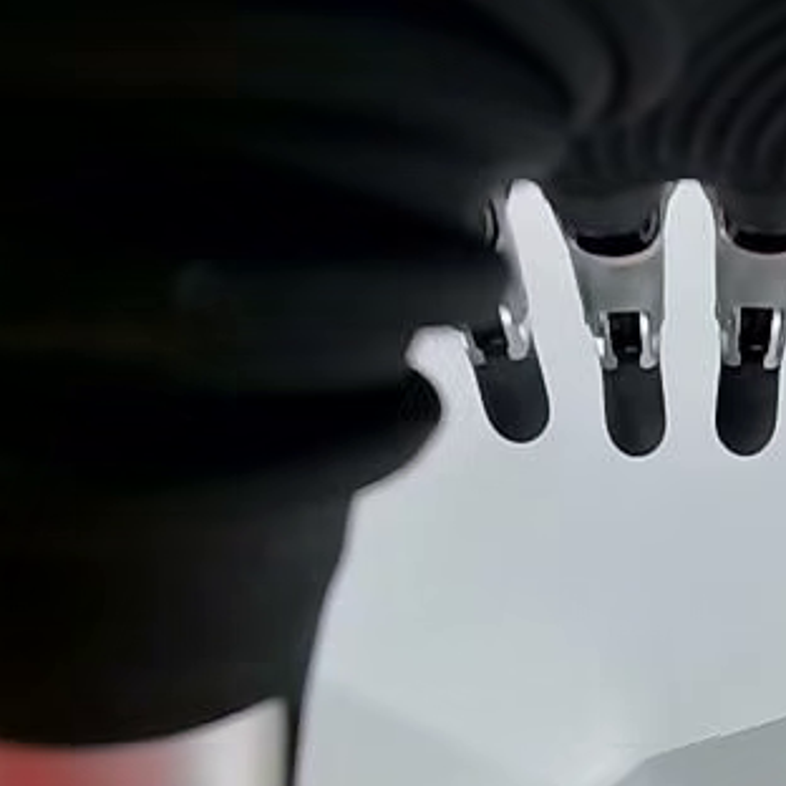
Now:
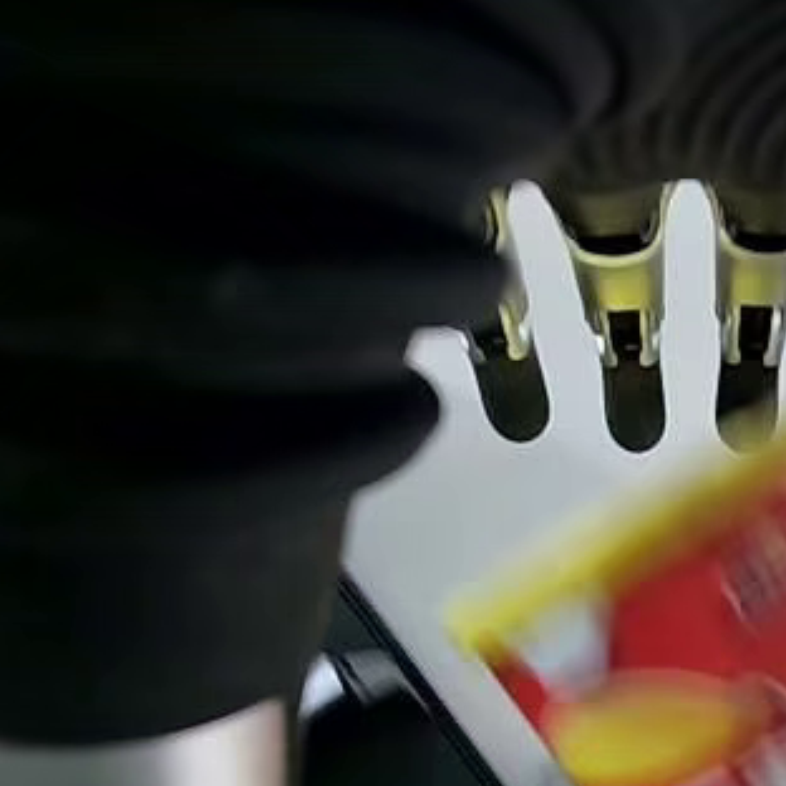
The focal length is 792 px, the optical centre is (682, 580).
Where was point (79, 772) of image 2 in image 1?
on the gripper
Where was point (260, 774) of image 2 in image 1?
on the gripper
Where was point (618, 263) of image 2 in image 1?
on the gripper
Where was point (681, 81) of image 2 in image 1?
on the gripper
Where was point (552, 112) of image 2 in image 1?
on the gripper
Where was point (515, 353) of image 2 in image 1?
on the gripper
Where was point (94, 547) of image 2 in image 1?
on the gripper
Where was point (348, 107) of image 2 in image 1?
on the gripper
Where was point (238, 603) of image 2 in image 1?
on the gripper
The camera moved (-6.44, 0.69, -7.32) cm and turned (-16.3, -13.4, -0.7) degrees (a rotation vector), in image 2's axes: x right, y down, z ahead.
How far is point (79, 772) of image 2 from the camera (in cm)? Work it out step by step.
Match in image 1: it moves with the camera, so can't triangulate
Depth by eye ≈ 5.7 cm
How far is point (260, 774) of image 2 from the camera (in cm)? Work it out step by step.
Match in image 1: it moves with the camera, so can't triangulate
Depth by eye ≈ 6.5 cm
